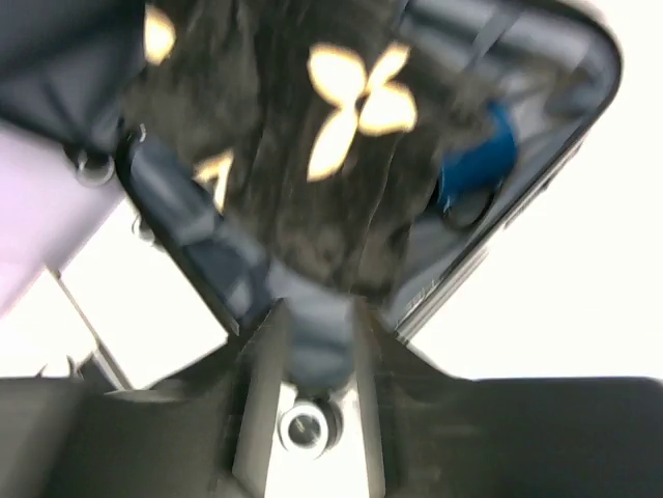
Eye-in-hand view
### How far is the surface at (576, 43) from me, looking through this camera? Answer in millimeters.
357 mm

### Estimate the distance from the camera to the surface at (499, 83). Answer in millimeters.
430 mm

### What's the depth to the surface at (540, 277)? Answer in millimeters.
389 mm

### Distance from camera to the surface at (444, 28) minus distance to the surface at (498, 113): what is it? Answer in millimeters.
98 mm

